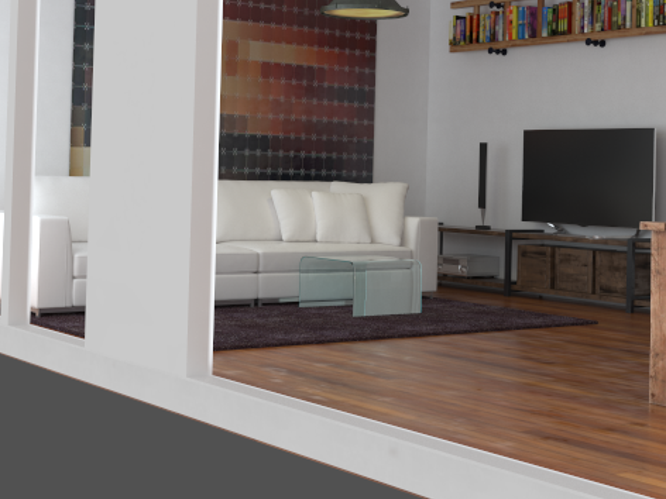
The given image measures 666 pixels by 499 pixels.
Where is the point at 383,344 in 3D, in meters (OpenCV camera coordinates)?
(0.26, 0.50, 6.67)

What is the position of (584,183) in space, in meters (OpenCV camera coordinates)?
(1.83, -0.48, 9.18)

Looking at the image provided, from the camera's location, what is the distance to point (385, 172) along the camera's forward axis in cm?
1055

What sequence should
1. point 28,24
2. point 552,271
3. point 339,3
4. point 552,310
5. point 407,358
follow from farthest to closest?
point 552,271, point 552,310, point 339,3, point 407,358, point 28,24

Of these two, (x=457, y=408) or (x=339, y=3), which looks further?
(x=339, y=3)

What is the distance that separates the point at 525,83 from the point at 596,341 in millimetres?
3339

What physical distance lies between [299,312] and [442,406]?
3.02 m

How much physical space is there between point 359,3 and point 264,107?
83.3 inches

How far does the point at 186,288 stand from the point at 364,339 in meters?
2.54

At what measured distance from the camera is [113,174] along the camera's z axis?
482 cm

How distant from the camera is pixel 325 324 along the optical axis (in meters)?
7.27

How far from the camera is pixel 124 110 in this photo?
475 cm

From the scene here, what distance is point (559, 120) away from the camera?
962cm

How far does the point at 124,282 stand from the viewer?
4.75 m

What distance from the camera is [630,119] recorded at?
9086 millimetres

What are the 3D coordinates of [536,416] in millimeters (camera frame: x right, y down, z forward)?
(765, 624, 4818)

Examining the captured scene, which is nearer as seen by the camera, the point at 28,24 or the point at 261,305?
the point at 28,24

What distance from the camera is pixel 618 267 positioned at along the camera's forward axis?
29.0 ft

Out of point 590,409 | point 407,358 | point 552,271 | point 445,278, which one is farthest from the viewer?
point 445,278

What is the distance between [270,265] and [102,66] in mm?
3379

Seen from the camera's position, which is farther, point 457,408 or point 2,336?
point 2,336

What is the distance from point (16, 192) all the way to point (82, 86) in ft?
10.8

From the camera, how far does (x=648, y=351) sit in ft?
22.1
